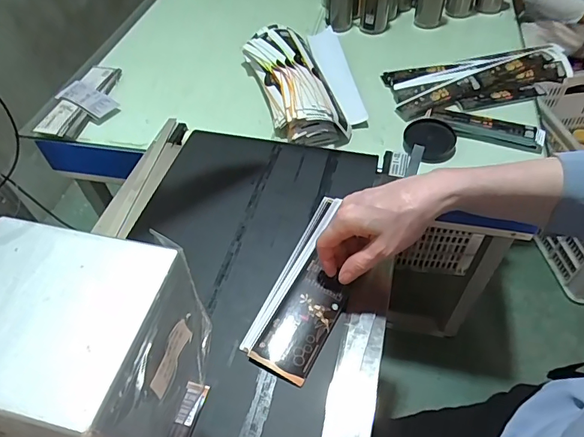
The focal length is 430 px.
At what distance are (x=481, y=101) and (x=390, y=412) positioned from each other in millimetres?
744

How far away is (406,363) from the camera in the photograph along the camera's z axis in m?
1.11

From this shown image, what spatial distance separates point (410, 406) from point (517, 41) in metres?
0.98

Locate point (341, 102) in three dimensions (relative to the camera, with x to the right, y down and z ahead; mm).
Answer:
(94, -220, 821)

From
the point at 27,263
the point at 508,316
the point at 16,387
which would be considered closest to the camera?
the point at 16,387

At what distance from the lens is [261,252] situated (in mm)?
547

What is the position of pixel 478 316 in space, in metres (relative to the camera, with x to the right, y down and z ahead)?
(0.500, 0.262, 1.157)

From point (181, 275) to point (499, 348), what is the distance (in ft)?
3.64

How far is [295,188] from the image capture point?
603 mm

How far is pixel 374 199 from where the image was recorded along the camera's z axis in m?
0.43

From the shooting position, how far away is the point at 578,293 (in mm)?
1193

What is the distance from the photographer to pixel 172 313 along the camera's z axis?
9.17 inches

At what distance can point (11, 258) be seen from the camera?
0.758ft

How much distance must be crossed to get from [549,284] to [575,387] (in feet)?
2.90

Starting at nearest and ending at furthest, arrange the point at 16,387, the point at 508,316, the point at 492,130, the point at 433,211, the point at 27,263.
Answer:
the point at 16,387 → the point at 27,263 → the point at 433,211 → the point at 492,130 → the point at 508,316

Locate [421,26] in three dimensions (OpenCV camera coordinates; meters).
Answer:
(0.314, -0.465, 1.047)

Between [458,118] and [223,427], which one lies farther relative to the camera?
[458,118]

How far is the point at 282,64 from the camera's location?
0.84 metres

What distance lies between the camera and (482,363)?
110.7cm

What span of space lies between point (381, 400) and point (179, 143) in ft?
2.60

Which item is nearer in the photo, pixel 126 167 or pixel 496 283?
pixel 126 167

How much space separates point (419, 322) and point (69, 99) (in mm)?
978

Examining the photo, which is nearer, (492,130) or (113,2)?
(492,130)
